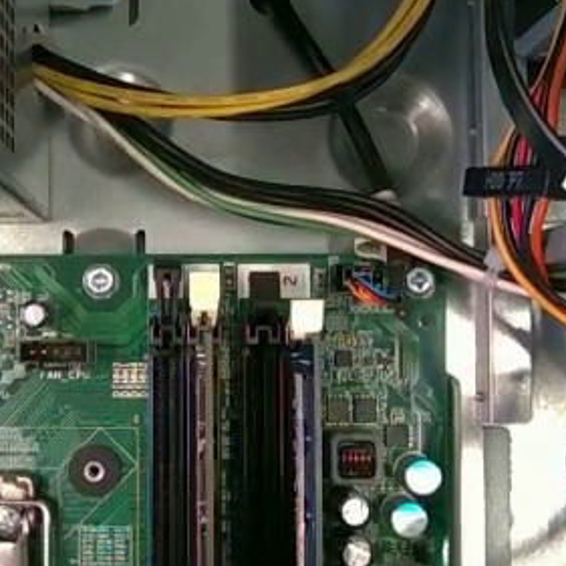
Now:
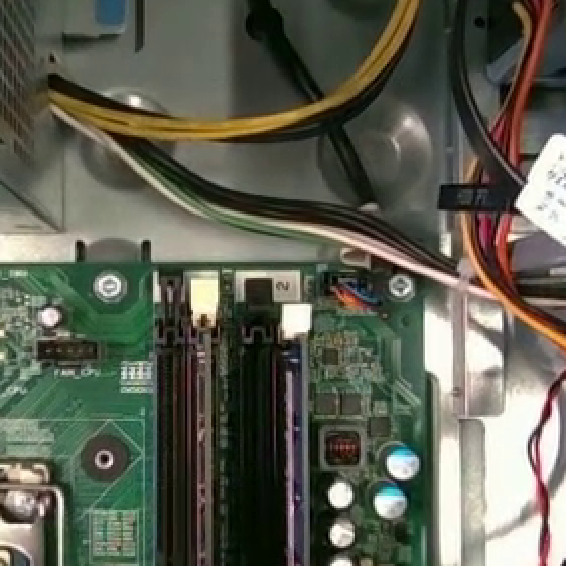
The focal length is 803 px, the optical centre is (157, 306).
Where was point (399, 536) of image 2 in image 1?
[419, 556]
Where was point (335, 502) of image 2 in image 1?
[349, 519]
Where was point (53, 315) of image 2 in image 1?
[37, 312]
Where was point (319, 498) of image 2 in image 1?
[331, 515]
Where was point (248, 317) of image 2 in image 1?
[253, 314]
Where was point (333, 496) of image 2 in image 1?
[346, 512]
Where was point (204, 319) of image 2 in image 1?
[204, 316]
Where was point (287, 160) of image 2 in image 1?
[294, 142]
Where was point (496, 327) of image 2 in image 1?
[524, 326]
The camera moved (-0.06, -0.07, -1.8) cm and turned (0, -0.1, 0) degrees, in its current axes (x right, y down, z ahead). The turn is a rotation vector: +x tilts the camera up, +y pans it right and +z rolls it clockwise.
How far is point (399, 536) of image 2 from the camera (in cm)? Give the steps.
Match in image 1: (419, 556)
Lens distortion: small
Corrected for the turn = (419, 556) rotated by (0, 0.1, 0) degrees = (421, 556)
Shift in x = 421 - 399 = 22 px
Pixels from centre = 421 - 157 = 264 px
Depth = (focal length * move right - pixels from centre * move ahead) / shift = (803 * (-0.06) - 264 * (-1.8)) / 22 = (-48.18 - (-475.2)) / 22 = 427.02 / 22 = 19.4 cm
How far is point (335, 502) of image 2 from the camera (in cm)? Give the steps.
Match in image 1: (349, 519)
Lens distortion: small
Corrected for the turn = (349, 519) rotated by (0, 0.1, 0) degrees = (350, 519)
Shift in y = 519 - 502 = 17 px
Pixels from centre = 519 - 306 = 213 px
Depth = (focal length * move down - pixels from centre * move ahead) / shift = (803 * (-0.07) - 213 * (-1.8)) / 17 = (-56.21 - (-383.4)) / 17 = 327.19 / 17 = 19.2 cm
